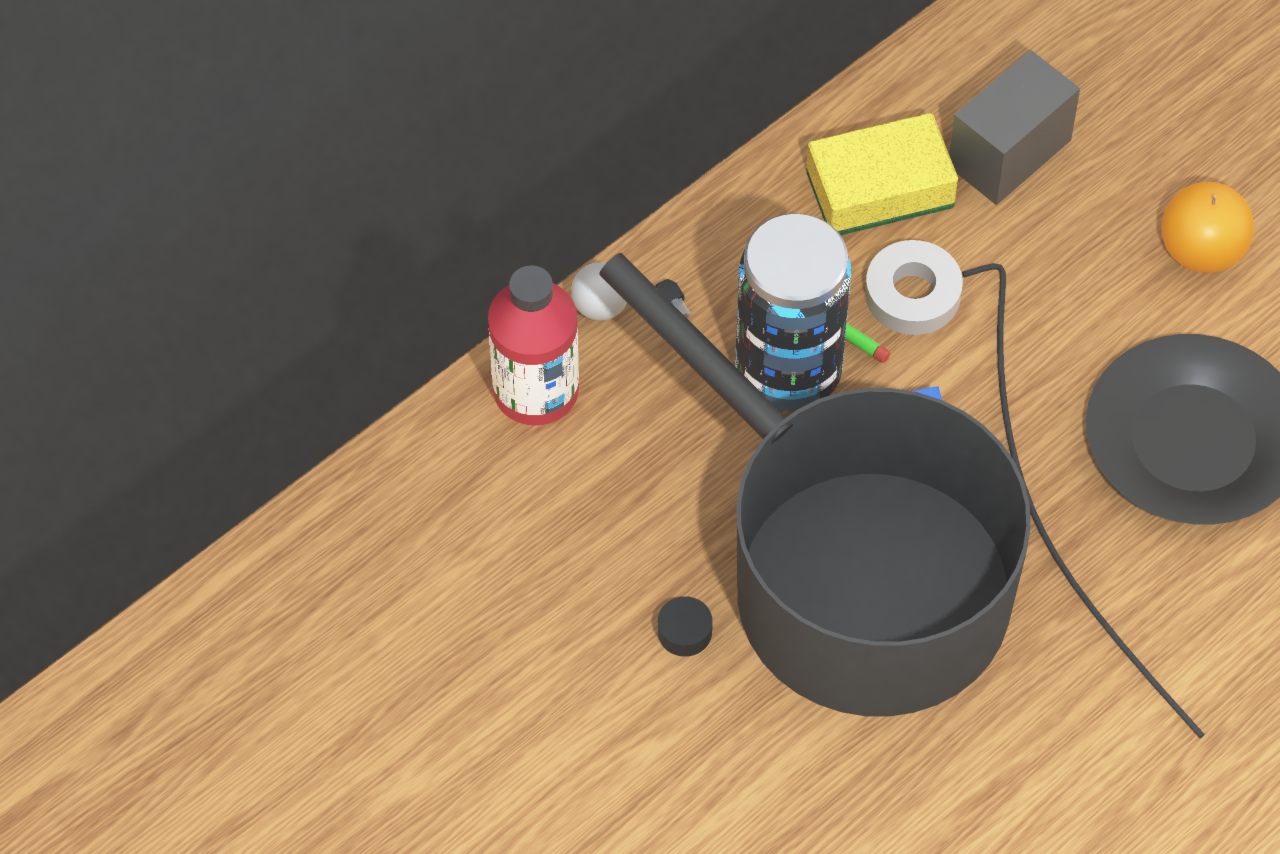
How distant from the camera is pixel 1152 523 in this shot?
8.700 ft

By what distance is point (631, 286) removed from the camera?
2.587m

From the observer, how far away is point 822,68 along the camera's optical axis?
3526 mm

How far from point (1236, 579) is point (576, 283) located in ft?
1.709

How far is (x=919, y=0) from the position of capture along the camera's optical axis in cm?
357.6

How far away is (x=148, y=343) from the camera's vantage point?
2.983 m

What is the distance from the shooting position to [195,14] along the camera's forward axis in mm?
2707

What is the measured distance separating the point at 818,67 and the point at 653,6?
0.356 m

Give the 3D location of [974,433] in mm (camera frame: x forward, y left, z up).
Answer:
(2570, -231, -4)

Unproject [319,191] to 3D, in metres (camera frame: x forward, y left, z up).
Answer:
(3.011, 0.260, 0.191)

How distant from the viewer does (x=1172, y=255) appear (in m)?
2.738

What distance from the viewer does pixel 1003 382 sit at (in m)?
2.705

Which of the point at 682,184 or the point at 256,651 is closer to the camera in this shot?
the point at 256,651

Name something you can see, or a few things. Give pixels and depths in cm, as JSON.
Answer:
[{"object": "cap", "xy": [684, 626], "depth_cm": 259.1}, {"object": "bottle", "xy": [534, 348], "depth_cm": 260.5}]

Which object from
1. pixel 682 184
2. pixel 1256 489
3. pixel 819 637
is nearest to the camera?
pixel 819 637

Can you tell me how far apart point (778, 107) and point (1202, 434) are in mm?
929

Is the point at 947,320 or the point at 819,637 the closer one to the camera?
the point at 819,637

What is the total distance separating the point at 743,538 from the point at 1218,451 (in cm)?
38.7
